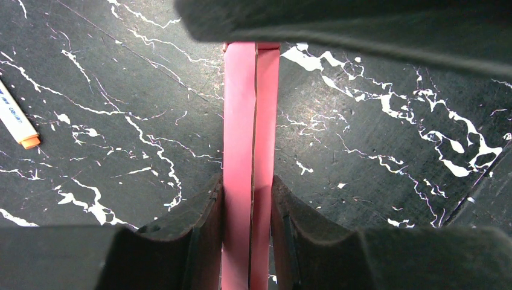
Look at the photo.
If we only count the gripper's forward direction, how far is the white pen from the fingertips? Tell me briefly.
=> Approx. 0.048 metres.
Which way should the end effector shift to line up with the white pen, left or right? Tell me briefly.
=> Easy: left.
